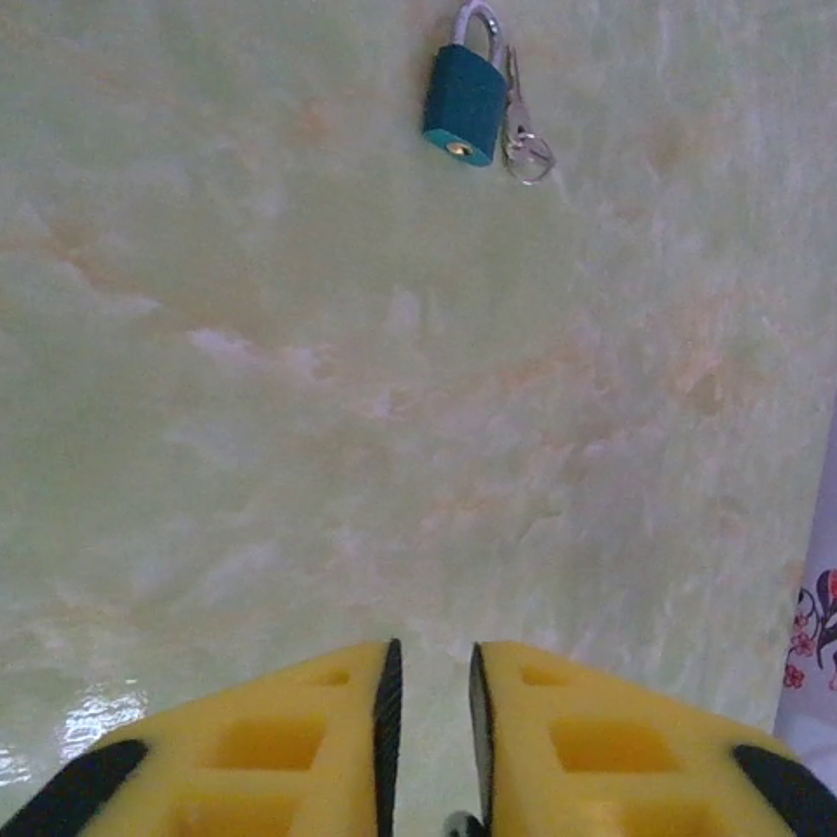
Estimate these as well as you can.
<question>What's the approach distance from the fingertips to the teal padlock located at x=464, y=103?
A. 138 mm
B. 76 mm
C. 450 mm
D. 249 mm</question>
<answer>A</answer>
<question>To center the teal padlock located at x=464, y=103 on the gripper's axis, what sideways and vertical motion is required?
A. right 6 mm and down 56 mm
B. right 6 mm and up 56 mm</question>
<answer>B</answer>
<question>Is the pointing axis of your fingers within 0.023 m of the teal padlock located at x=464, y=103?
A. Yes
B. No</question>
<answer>B</answer>
